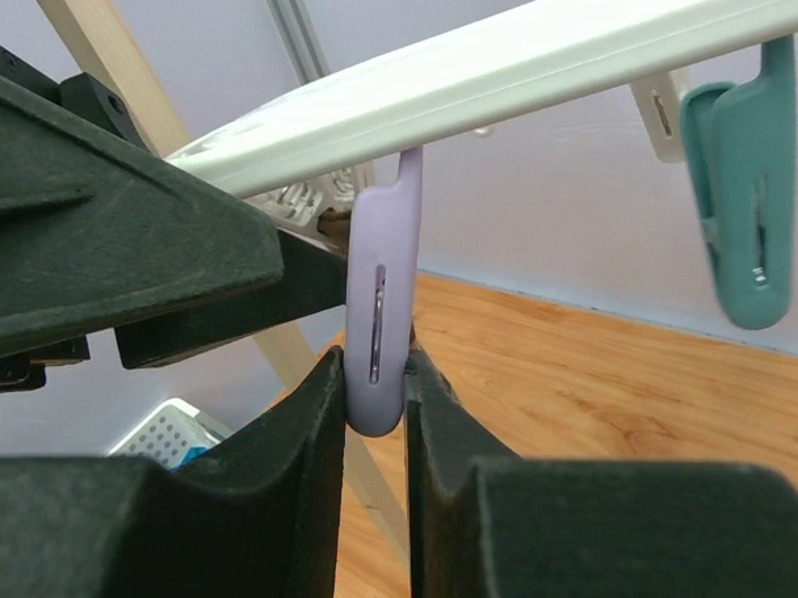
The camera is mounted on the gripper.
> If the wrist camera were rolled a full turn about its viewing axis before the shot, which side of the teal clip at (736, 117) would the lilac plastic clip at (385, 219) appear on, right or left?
left
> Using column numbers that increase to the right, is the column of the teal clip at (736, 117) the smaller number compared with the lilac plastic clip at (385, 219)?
no
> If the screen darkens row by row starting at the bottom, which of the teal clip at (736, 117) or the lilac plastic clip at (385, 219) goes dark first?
the lilac plastic clip
